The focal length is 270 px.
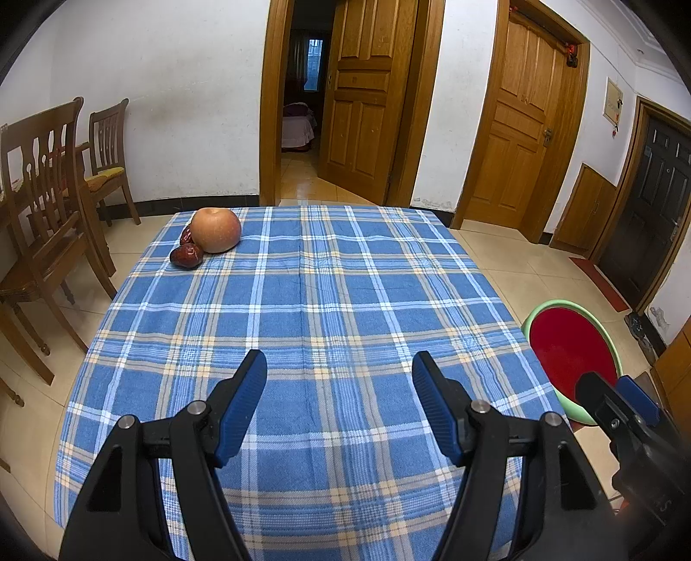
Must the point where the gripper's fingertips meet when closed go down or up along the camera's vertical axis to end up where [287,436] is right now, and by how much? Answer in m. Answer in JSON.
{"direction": "down", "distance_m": 0.086}

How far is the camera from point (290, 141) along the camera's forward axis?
2967mm

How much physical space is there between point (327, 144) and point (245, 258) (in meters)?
2.10

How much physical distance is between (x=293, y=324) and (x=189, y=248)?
18.5 cm

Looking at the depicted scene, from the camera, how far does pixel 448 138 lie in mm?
1375

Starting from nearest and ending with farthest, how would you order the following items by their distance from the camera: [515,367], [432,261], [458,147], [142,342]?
[142,342] → [515,367] → [432,261] → [458,147]

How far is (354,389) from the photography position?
0.23 meters

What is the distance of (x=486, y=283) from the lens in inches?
14.50

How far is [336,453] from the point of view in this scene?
0.581 feet

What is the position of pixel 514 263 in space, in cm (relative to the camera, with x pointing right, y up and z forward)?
(119.0, 15.1, 155.9)

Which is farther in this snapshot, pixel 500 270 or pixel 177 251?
pixel 500 270

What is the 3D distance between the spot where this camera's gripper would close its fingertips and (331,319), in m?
0.16

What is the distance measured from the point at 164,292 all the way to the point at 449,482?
372 millimetres

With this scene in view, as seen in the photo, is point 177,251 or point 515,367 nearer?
point 515,367

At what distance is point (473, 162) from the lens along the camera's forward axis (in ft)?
4.87

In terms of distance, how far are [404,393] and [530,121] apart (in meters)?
2.31

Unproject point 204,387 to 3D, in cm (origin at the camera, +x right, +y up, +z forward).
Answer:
(-12.5, -9.2, 20.4)

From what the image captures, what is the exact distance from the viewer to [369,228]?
0.45 m

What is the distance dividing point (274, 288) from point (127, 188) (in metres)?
1.78

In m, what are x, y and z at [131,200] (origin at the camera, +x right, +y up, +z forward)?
(-1.460, 0.588, 1.329)

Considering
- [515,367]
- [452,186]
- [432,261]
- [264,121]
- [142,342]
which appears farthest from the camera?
[452,186]

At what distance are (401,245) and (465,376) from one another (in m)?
0.24

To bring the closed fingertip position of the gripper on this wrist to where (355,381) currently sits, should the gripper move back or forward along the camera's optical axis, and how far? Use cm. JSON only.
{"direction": "forward", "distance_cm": 10.1}

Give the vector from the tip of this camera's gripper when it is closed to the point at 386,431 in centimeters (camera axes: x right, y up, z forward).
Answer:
(3.6, -8.7, 6.5)

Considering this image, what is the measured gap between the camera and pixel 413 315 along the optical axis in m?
0.30

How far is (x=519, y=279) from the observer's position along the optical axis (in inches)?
56.03

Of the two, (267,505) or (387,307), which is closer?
(267,505)
